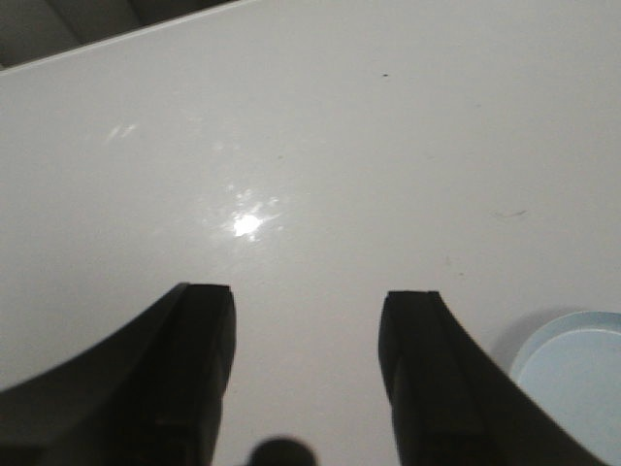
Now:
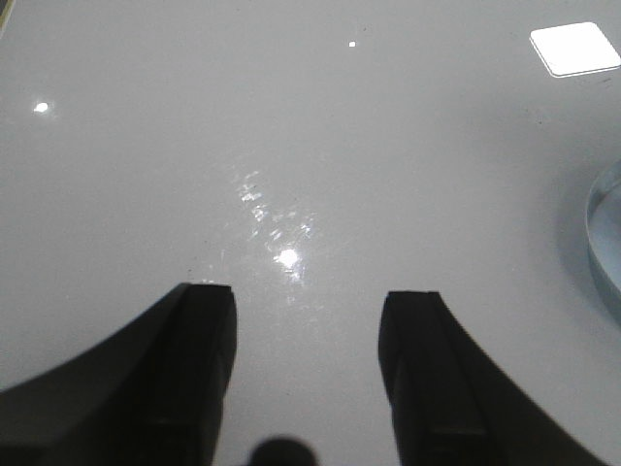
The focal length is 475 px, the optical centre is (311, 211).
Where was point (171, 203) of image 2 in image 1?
hidden
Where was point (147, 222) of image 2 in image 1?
hidden
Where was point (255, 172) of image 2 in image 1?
hidden
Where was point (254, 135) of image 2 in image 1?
hidden
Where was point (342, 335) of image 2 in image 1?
out of view
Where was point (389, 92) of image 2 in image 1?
[323, 244]
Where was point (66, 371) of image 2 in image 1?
on the gripper
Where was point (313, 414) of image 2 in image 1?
out of view
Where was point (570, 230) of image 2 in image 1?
hidden
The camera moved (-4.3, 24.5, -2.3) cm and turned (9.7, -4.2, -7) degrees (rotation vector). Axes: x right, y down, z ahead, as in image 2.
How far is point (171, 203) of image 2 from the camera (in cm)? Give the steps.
Match in image 1: hidden, so can't triangulate
Depth by eye: about 44.9 cm
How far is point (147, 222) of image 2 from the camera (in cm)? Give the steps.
Match in image 1: hidden, so can't triangulate
Depth by eye: about 43.9 cm
